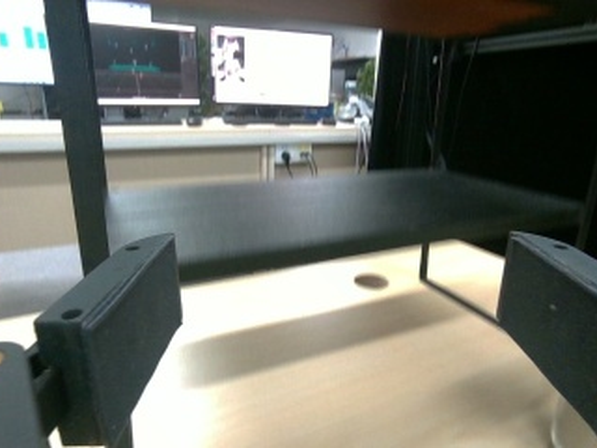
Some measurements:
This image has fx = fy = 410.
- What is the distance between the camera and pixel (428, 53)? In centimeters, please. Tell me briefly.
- Pixel (428, 53) is at a depth of 125.7 cm.
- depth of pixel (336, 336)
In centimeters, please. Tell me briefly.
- Pixel (336, 336) is at a depth of 36.1 cm.
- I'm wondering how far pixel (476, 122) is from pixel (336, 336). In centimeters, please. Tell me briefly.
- Between pixel (336, 336) and pixel (476, 122), the distance is 112.4 cm.
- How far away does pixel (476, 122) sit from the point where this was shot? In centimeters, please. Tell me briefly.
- Pixel (476, 122) appears at a camera distance of 125.9 cm.
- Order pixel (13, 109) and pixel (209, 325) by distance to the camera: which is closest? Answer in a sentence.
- Of pixel (209, 325) and pixel (13, 109), the one nearer the lens is pixel (209, 325).
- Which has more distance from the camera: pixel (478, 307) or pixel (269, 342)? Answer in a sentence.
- In terms of distance to the camera, between pixel (269, 342) and pixel (478, 307) the larger belongs to pixel (478, 307).
